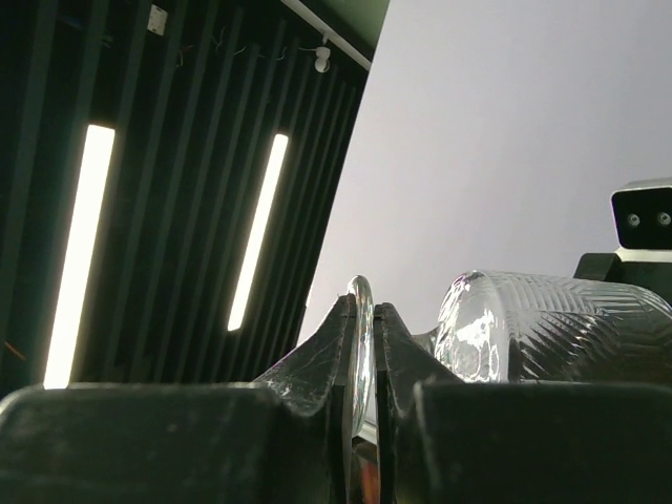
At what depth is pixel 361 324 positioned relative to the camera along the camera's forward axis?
114 mm

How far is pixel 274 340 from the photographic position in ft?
10.252

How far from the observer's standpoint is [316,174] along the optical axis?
2.895m

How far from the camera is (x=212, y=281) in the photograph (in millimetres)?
2464

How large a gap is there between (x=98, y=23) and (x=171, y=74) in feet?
1.065

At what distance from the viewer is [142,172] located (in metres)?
1.852

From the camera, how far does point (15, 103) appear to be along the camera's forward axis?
147.7 cm

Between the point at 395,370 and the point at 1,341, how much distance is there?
6.796 feet

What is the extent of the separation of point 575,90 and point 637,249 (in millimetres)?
559

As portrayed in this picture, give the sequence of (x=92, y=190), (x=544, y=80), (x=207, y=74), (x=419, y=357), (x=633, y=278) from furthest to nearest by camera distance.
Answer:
(x=207, y=74) > (x=92, y=190) > (x=544, y=80) > (x=633, y=278) > (x=419, y=357)

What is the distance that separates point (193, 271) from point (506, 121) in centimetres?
185.7

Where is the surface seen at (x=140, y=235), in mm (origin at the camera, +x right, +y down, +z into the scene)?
(-832, -69, 2014)

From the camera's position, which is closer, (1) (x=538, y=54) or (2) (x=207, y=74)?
(1) (x=538, y=54)

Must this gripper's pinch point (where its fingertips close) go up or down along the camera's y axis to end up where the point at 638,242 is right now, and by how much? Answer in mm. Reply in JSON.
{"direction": "up", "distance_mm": 24}

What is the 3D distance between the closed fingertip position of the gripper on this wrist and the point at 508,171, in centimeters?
71.8

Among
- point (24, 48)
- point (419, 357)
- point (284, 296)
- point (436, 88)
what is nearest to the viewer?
point (419, 357)

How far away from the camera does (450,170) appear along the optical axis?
32.68 inches

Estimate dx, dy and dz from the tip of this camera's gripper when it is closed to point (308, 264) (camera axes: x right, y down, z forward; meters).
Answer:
(-0.189, 0.064, 2.920)

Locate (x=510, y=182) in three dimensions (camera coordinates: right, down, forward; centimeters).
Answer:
(31.1, -12.4, 78.2)

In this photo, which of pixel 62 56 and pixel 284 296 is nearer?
pixel 62 56

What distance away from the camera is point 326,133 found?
9.256ft

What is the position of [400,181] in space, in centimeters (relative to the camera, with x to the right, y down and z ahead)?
(12.7, -13.8, 87.7)

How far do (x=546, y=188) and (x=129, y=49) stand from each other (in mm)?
1491

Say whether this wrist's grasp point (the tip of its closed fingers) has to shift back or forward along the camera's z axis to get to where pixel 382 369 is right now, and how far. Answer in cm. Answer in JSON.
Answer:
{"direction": "back", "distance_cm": 6.4}

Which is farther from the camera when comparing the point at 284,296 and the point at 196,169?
the point at 284,296

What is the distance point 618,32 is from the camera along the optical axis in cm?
68.6

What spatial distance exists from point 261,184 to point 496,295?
239.4 cm
